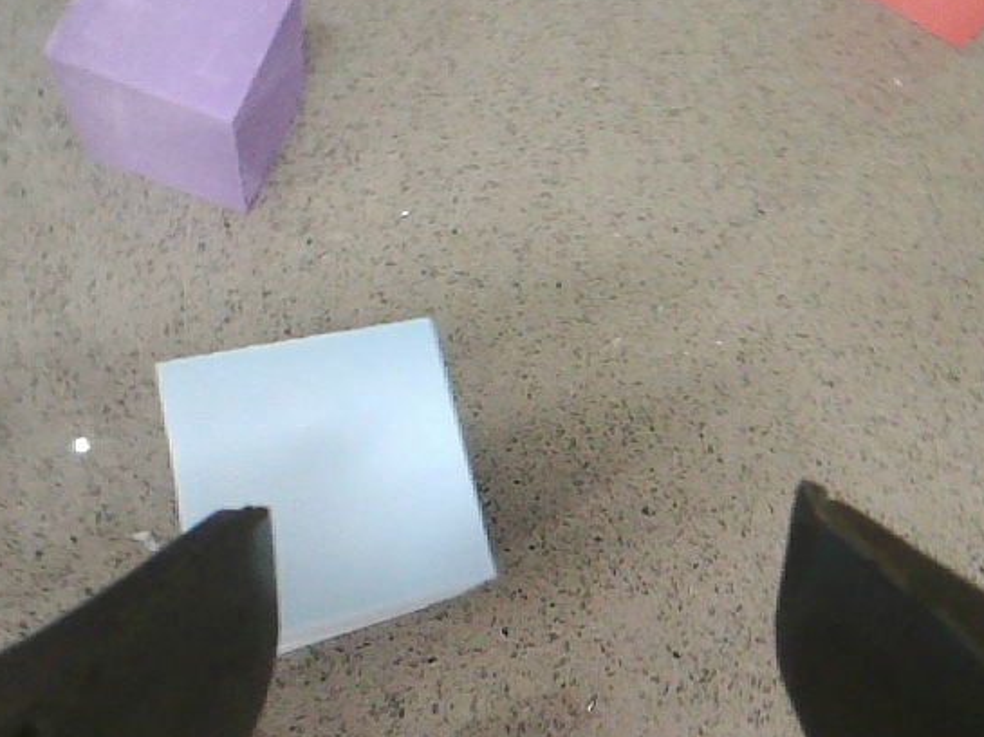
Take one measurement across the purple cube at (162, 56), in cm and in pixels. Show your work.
Real size ≈ 8.4 cm
Endpoints: (61, 20), (297, 104)
Apparent size = √((297 - 61)² + (104 - 20)²) = 251 px
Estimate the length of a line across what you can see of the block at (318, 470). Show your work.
Real size ≈ 6.2 cm
Endpoints: (287, 342), (358, 628)
Apparent size = √((358 - 287)² + (628 - 342)²) = 295 px
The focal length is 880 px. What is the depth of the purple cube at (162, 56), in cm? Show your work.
Distance = focal length × real size / apparent size = 880 × 8.4 / 251 = 29.5 cm
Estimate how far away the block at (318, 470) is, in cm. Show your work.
Distance = focal length × real size / apparent size = 880 × 6.2 / 295 = 18.5 cm
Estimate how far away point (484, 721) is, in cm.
29.0
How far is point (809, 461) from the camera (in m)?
0.346
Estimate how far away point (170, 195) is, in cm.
32.6
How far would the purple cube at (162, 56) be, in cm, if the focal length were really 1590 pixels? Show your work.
Distance = focal length × real size / apparent size = 1590 × 8.4 / 251 = 53.2 cm
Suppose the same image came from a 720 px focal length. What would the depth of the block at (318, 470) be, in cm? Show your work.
Distance = focal length × real size / apparent size = 720 × 6.2 / 295 = 15.1 cm
